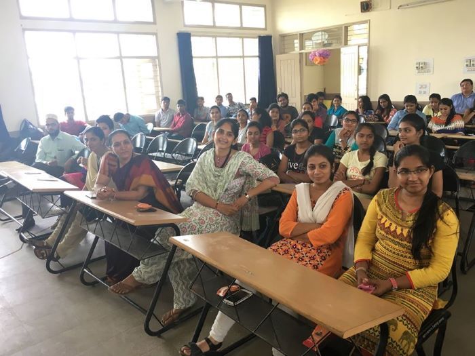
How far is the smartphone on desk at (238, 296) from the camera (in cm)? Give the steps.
Edge pixels: (225, 303), (251, 291)
True size ≈ 13.8 cm
Apparent size = √((251 − 225)² + (303 − 291)²) = 29 px
Focal length ≈ 400 px
Depth = focal length × true size ÷ apparent size = 400 × 13.8 ÷ 29 = 190.3 cm
